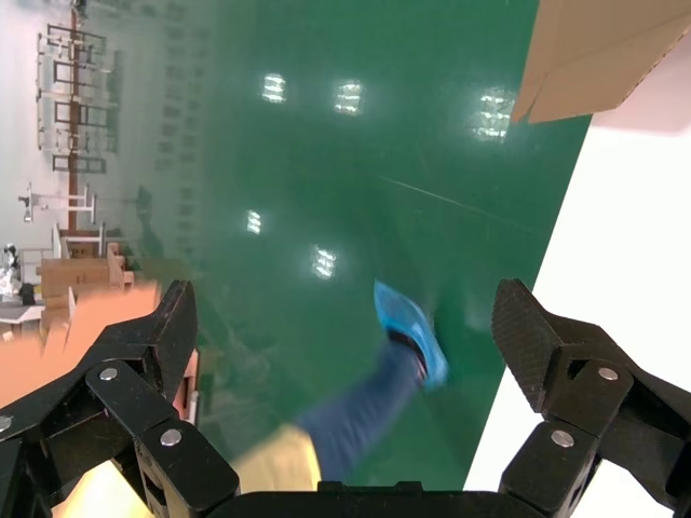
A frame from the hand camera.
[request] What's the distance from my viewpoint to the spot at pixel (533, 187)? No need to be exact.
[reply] 34 centimetres
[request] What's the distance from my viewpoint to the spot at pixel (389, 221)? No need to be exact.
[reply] 47 centimetres
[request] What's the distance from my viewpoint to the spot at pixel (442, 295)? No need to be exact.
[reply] 42 centimetres
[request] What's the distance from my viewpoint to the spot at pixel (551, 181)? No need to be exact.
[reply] 33 centimetres
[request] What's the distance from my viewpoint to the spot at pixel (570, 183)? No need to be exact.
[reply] 32 centimetres
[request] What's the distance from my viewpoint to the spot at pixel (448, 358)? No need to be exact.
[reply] 41 centimetres
